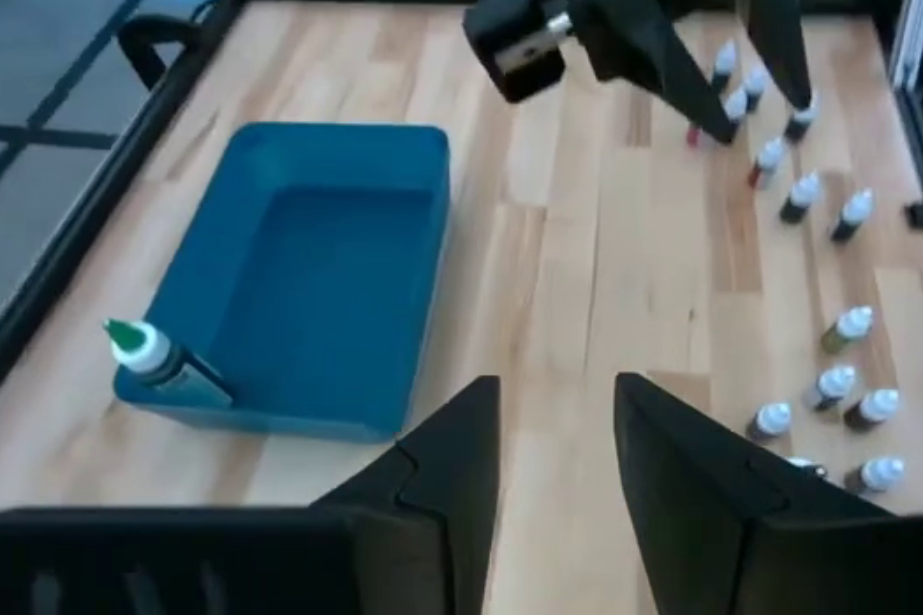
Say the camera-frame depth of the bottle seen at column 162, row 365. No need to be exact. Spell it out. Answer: Thirty-five centimetres
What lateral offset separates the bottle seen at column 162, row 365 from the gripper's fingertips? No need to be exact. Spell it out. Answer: Twenty-three centimetres to the left
